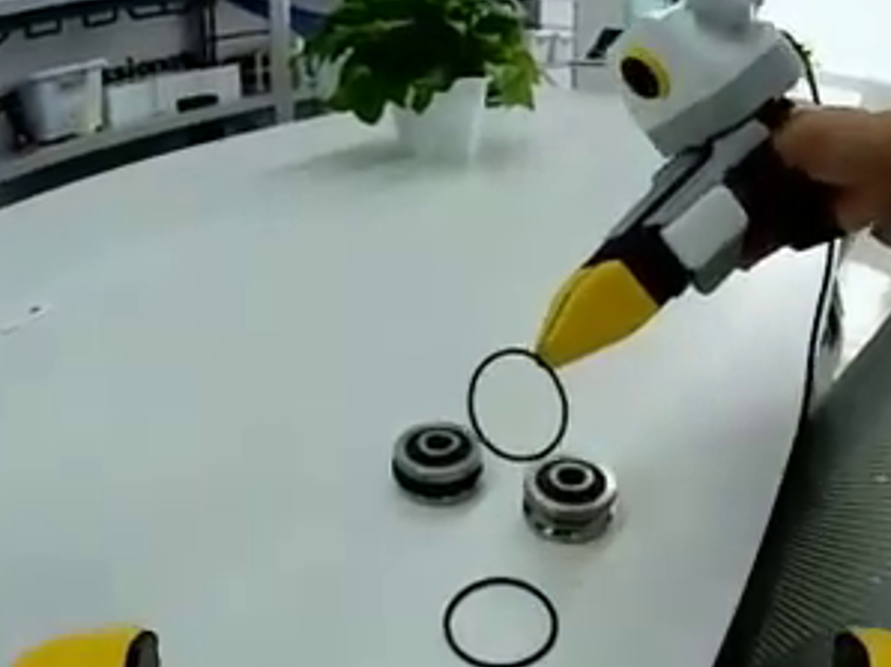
Is the wheel at [438, 465] narrow enough for gripper fingers that max out at 7.7 centimetres? True or false?
true
Thinking about the potted plant at [420, 43], would the wheel at [438, 465] need to go farther away from the camera or closer to the camera to end up in the same spot?
farther
To get the wheel at [438, 465] onto the potted plant at [420, 43], is the required image direction down or up?
up
